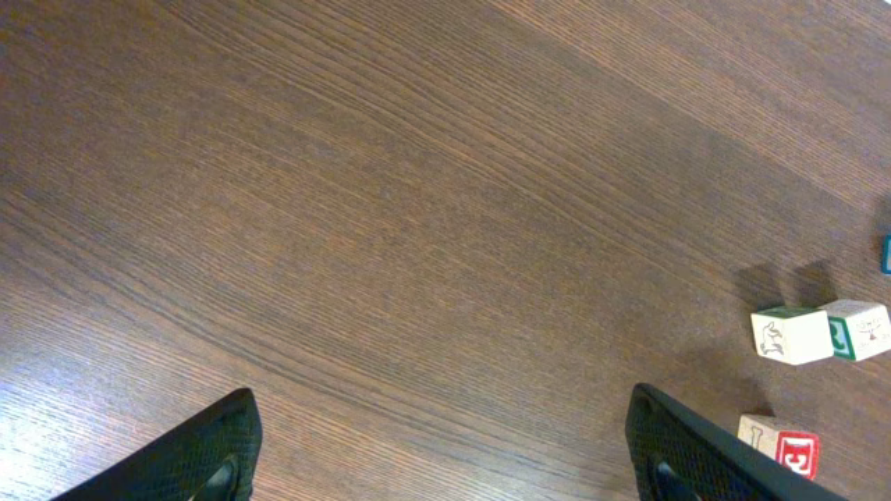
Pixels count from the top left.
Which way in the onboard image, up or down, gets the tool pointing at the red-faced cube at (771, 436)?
down
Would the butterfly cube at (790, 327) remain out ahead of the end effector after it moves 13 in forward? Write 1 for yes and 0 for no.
0
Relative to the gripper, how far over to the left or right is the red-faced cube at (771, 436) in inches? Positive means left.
-8.3
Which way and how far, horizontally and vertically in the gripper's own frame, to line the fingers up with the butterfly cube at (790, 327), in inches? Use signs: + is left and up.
-8.6, -3.8
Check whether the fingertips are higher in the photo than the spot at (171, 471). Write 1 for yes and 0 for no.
1
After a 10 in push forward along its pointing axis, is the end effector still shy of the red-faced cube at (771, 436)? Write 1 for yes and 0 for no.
0
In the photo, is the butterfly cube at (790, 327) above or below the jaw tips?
above
